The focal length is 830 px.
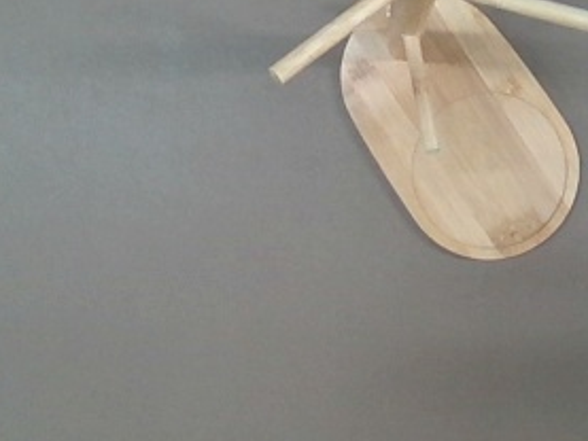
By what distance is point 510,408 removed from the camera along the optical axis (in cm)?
63.4

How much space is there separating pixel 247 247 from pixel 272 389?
0.371 feet

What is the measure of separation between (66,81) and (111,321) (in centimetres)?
18.7

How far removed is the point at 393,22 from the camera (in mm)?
492

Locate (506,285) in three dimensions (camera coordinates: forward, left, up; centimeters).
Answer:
(62.9, -16.6, -5.1)

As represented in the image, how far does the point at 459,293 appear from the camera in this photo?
0.633 m

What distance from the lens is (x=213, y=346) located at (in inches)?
25.70

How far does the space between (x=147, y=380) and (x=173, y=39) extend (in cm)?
26.5

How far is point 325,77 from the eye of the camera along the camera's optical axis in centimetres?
63.4

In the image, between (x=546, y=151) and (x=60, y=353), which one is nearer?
(x=546, y=151)

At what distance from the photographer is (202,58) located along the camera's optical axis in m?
0.642

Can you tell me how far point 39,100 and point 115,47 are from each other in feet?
0.234

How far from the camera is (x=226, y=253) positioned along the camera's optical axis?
0.648 meters

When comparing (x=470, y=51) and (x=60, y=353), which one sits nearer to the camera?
(x=470, y=51)

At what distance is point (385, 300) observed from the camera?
0.639 meters

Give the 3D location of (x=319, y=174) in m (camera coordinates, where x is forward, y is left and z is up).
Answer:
(0.638, -0.021, 0.035)

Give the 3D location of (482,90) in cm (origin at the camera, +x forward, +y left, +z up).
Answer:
(61.3, -14.4, 9.9)

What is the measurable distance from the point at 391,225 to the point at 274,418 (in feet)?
0.580

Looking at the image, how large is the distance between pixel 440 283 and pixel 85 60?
32.1 centimetres

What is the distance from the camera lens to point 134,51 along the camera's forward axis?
25.43 inches
